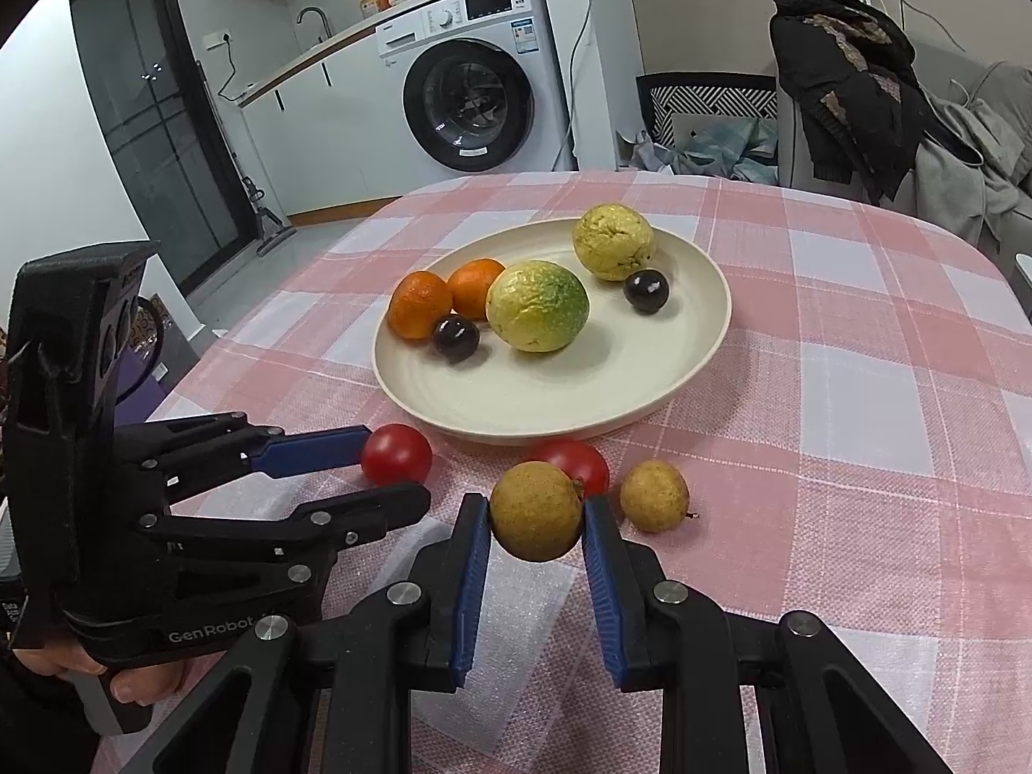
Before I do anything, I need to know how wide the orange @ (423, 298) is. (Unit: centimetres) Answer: Just about 4 centimetres.
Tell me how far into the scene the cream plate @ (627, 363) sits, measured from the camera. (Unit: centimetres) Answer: The camera is 24 centimetres from the cream plate @ (627, 363).
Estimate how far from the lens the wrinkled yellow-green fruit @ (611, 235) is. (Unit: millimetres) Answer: Estimated at 262 millimetres.
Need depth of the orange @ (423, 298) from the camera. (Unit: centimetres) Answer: I'd say 25 centimetres.
